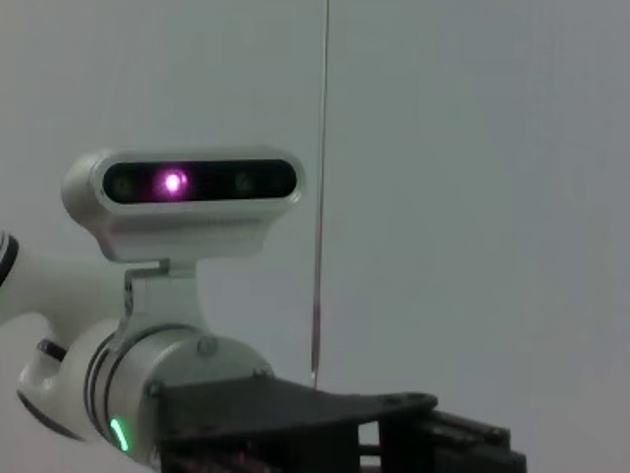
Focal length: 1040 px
How far into the scene is the spot at (450, 59), counting from the camera?

29.0 in

Estimate how far from the lens the spot at (362, 59) is.

28.7 in

Distance of the spot at (407, 158) from the lens?

29.0 in

From where this photo was taken, how far away is the spot at (224, 319)?

28.9 in

At what distance from the camera does the spot at (113, 142) appear?

28.2 in

Compute the depth of the spot at (402, 16) in camera coordinates.

28.7 in

Is the spot at (424, 309) more distant from the camera than 10 in? Yes or no?

yes

